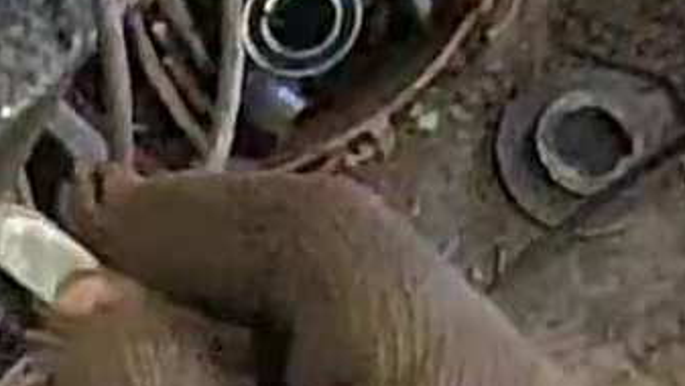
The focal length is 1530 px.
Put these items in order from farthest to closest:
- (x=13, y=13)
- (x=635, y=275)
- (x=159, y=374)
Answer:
1. (x=635, y=275)
2. (x=13, y=13)
3. (x=159, y=374)

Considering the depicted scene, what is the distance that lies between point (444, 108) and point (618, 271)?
0.639 ft

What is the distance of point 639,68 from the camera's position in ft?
4.128

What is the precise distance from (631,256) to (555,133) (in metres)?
0.120

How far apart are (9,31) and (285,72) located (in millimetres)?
741

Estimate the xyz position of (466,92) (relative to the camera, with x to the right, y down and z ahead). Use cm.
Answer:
(10.1, -8.2, 125.2)

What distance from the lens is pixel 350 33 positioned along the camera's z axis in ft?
3.599

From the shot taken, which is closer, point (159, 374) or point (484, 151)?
point (159, 374)

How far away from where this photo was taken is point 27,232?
0.881 feet

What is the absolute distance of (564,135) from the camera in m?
1.240

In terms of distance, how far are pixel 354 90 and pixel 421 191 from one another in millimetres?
165

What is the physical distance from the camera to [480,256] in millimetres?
1263

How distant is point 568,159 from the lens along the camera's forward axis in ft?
4.009

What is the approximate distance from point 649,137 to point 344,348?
1.034 meters

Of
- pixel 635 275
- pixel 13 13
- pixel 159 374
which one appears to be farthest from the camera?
pixel 635 275

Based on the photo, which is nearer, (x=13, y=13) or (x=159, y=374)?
(x=159, y=374)

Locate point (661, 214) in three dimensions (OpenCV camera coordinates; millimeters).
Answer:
(257, 17, 1251)

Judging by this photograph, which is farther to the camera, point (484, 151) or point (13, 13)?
point (484, 151)

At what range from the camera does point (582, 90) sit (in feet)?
4.093

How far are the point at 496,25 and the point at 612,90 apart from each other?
0.107 meters

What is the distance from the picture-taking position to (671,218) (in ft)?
4.094

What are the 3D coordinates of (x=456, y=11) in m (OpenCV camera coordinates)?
(0.083, -0.134, 1.129)

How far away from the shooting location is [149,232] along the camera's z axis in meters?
0.259
